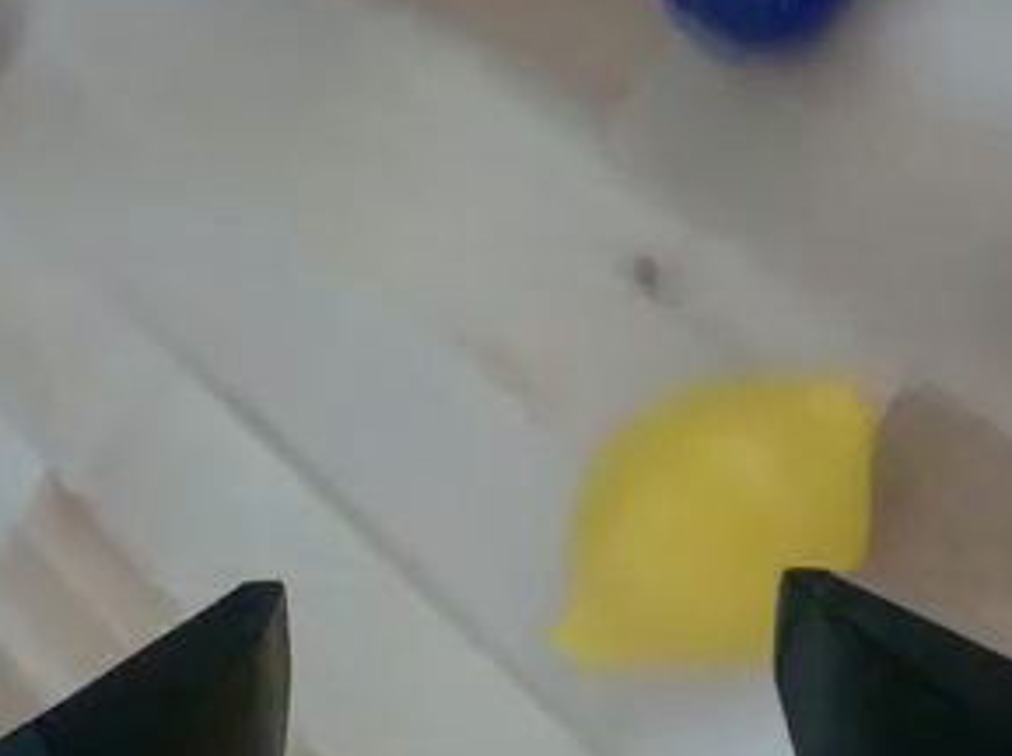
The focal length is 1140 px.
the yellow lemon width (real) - 1.8 in
